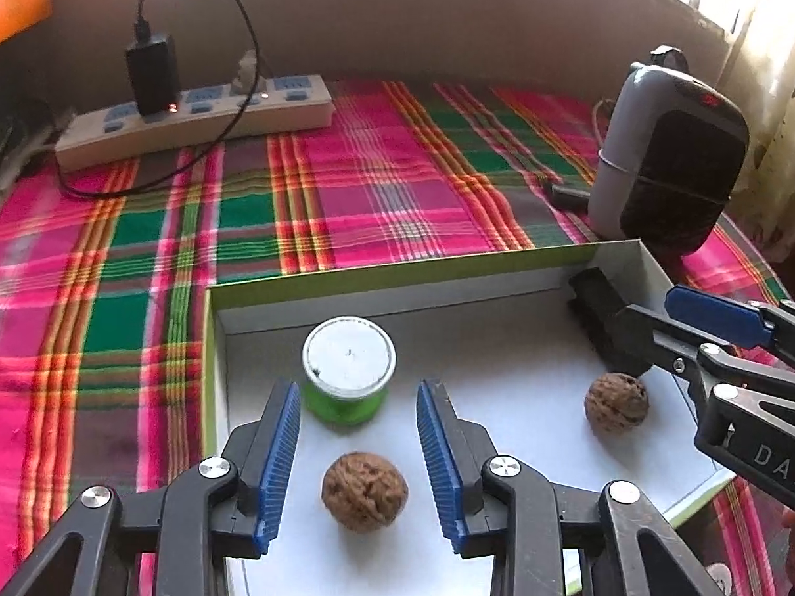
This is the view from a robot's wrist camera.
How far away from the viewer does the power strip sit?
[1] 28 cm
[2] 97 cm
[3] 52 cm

1

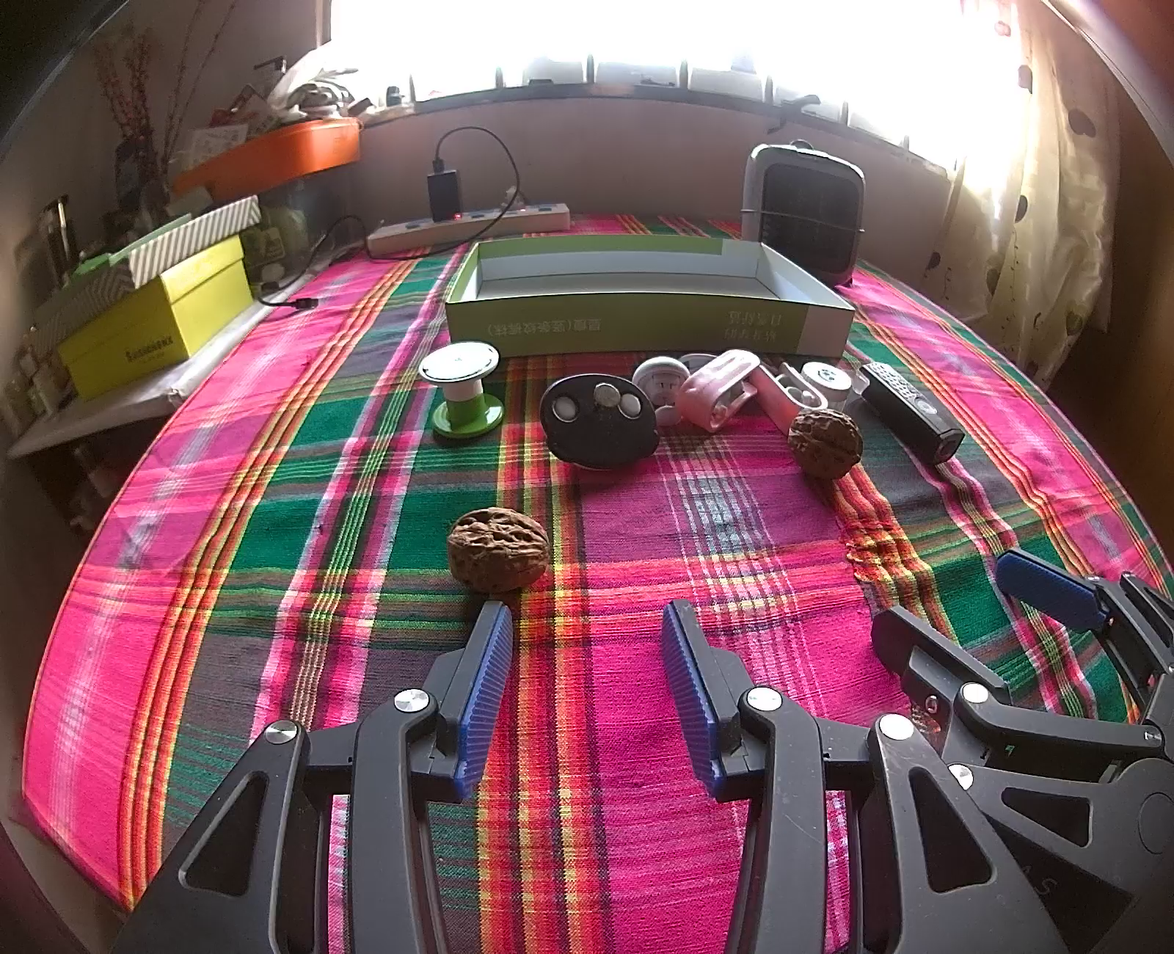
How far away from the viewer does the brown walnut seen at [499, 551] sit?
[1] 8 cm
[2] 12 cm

2

